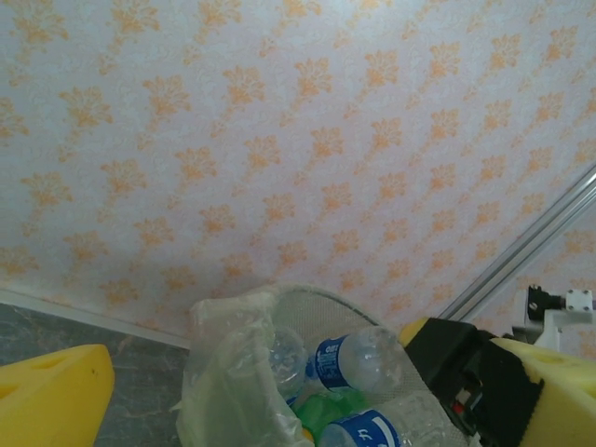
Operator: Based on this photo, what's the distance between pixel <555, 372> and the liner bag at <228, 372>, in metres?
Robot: 0.225 m.
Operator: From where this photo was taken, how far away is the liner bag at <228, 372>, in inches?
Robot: 10.2 in.
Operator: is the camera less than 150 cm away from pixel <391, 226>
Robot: Yes.
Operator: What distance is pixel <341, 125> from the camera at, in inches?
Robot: 20.5 in.
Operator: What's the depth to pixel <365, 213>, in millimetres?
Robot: 618 mm.
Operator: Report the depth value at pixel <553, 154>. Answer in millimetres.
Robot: 644 mm.
